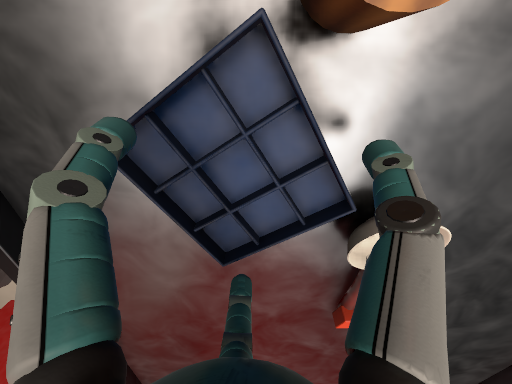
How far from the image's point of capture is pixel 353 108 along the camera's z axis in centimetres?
13.7

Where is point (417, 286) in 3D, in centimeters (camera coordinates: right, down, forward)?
(4.0, 2.3, 5.0)

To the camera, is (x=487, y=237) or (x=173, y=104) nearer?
(x=173, y=104)

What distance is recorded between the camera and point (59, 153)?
15.9cm

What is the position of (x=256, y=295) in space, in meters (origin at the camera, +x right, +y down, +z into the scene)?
(0.001, 0.130, 0.255)

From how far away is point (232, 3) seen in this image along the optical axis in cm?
11.0

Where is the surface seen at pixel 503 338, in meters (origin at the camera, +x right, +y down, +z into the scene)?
(0.368, 0.218, 0.301)

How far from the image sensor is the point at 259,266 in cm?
22.6

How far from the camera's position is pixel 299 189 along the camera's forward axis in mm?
165

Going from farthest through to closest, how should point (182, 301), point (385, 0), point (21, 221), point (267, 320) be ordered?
point (267, 320), point (182, 301), point (21, 221), point (385, 0)

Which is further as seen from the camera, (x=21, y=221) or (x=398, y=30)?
(x=21, y=221)

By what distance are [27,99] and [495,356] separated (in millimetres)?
672

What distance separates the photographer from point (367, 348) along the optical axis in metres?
0.04

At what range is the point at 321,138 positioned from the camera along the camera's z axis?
0.13 meters

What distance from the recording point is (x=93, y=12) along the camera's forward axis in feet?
0.37

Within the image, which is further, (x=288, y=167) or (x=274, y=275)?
(x=274, y=275)

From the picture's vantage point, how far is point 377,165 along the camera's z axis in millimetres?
95

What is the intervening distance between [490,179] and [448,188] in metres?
0.03

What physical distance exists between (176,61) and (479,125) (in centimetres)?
20.8

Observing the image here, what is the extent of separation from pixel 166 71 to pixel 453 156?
0.700 ft

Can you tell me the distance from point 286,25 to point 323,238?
172 millimetres

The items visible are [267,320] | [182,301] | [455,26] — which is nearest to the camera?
[455,26]

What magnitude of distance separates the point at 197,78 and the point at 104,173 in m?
0.08
